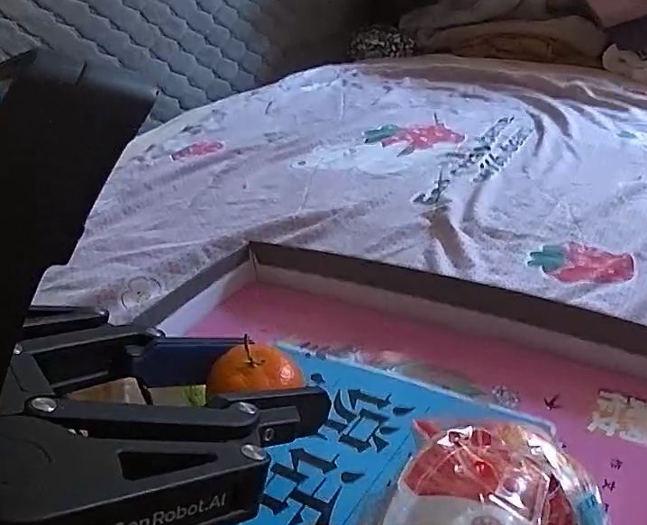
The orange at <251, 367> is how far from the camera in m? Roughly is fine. 0.20
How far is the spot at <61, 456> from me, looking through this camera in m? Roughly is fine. 0.11
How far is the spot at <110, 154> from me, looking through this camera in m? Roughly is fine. 0.10
